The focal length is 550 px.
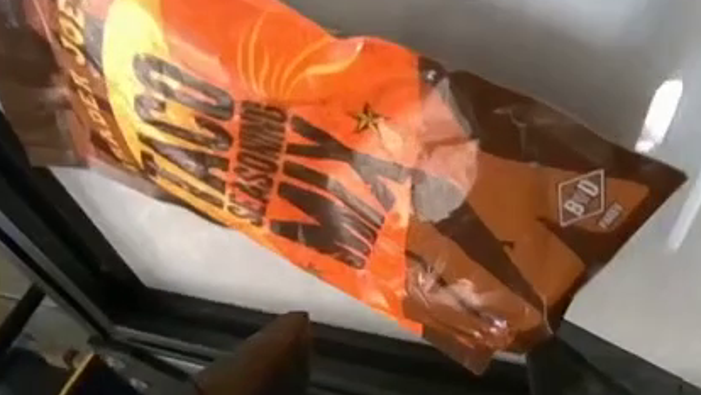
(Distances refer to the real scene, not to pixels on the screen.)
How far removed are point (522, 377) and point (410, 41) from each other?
108 mm

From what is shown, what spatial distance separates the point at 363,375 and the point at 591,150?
0.115 metres

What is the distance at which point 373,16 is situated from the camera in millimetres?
84

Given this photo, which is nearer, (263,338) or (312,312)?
(263,338)

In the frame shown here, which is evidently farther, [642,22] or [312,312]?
[312,312]

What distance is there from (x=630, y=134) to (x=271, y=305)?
0.117 m

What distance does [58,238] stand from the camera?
0.167 m

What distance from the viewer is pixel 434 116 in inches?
2.96

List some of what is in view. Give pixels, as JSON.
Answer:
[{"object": "flat brown-orange packet", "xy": [322, 138]}]

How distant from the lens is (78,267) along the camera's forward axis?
175 millimetres

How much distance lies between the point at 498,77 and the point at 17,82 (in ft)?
0.283

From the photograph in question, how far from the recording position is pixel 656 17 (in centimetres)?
7.0

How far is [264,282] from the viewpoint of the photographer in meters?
0.158

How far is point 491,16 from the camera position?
0.256 feet

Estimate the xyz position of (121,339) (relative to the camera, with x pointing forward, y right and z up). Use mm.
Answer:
(198, -83, -52)

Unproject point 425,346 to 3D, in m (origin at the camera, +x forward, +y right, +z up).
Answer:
(0.159, 0.022, -0.044)

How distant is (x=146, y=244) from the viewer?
0.164m

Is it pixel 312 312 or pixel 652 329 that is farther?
pixel 312 312
